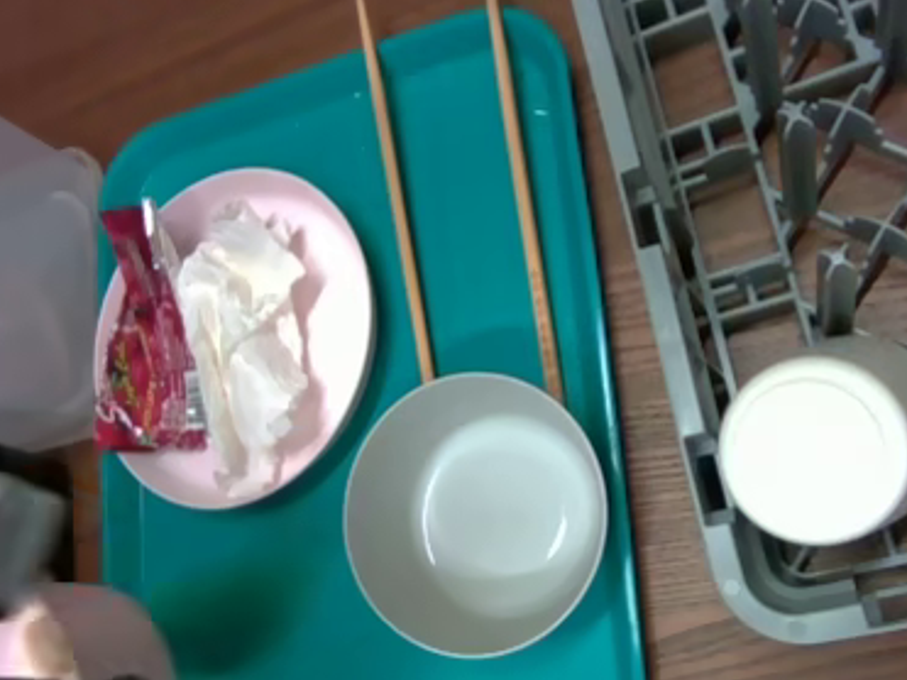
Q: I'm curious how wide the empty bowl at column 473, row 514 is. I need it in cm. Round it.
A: 12 cm
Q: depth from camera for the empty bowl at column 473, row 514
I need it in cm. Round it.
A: 38 cm
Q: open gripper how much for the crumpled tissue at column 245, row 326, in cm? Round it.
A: 6 cm
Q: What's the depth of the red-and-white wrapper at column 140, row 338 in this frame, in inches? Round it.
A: 17 in
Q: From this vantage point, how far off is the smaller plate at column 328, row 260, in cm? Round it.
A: 42 cm
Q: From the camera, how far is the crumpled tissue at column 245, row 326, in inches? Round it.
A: 17 in
